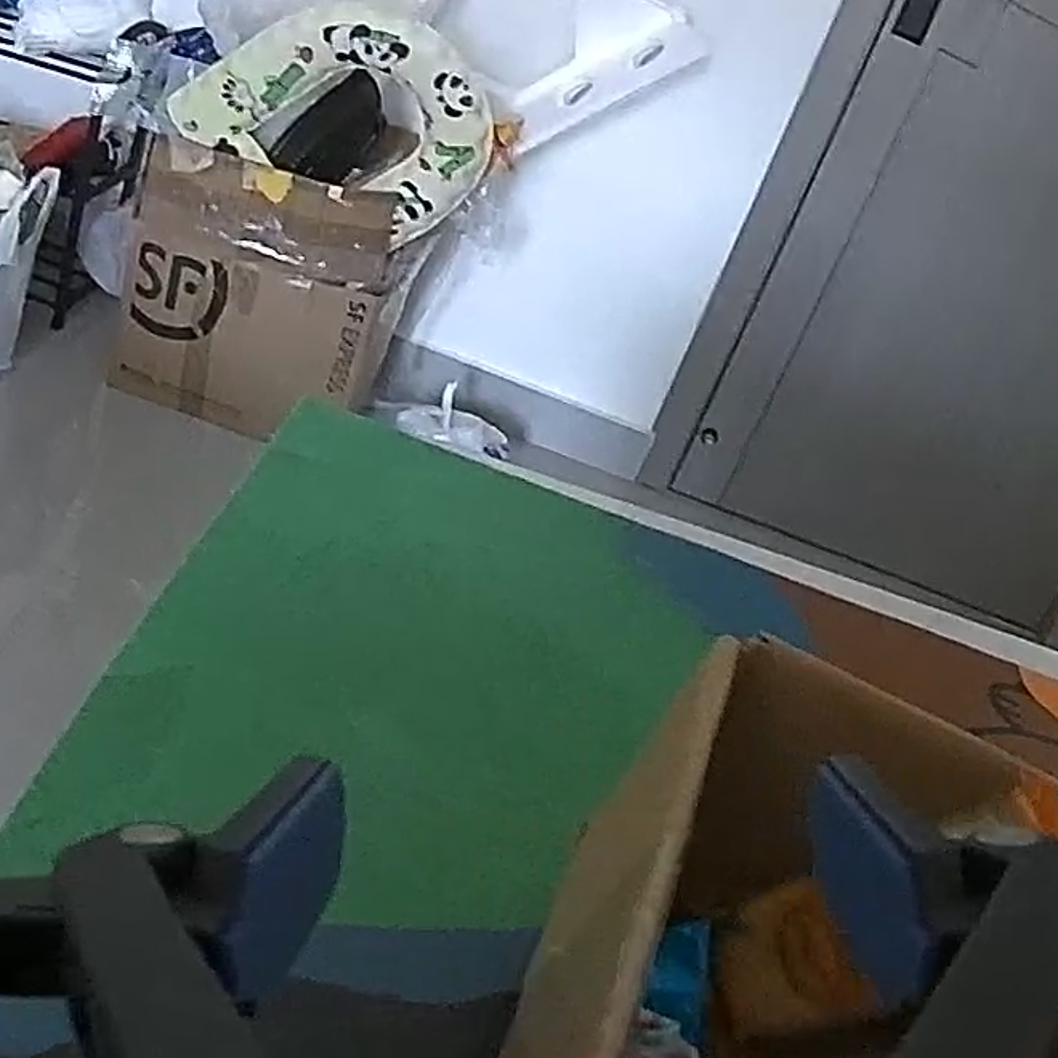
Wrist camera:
1. Tell me the width of the box at pixel (268, 284) in the real world.
0.40 m
